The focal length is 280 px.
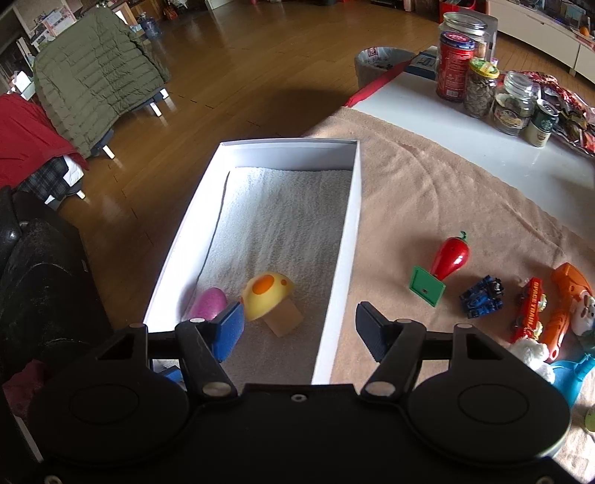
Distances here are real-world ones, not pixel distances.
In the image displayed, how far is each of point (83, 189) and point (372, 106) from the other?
61.30 inches

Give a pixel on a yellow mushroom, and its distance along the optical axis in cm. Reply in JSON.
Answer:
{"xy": [266, 294], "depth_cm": 28.1}

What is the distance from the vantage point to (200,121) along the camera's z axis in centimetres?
118.8

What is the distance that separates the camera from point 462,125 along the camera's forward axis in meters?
0.465

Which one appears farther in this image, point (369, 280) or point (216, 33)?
point (216, 33)

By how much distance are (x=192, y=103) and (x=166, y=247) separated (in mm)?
929

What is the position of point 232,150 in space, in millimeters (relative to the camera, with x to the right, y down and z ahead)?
(-99, -137, 383)

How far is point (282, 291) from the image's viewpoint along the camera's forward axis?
28.7cm

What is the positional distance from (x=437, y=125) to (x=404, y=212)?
0.782 feet

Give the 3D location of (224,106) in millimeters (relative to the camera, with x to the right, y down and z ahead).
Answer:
(-369, -670, 1204)

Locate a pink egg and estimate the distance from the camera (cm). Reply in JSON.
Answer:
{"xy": [208, 303], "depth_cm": 30.6}

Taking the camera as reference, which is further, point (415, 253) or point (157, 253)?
point (157, 253)

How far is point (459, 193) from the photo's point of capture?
391mm

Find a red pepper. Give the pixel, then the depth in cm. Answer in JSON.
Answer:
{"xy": [450, 257], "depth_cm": 31.4}

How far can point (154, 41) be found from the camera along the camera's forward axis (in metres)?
2.772

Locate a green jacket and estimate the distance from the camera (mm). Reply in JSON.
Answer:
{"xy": [93, 75], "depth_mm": 890}

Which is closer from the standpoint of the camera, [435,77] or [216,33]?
[435,77]

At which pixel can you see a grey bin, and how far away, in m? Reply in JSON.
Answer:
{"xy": [379, 61], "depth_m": 0.792}

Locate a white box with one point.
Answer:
(351, 231)

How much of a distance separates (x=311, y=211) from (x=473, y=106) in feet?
1.413

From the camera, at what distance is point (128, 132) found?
4.517 feet

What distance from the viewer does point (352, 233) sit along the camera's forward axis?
0.325 m

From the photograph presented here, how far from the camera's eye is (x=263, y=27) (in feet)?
5.923
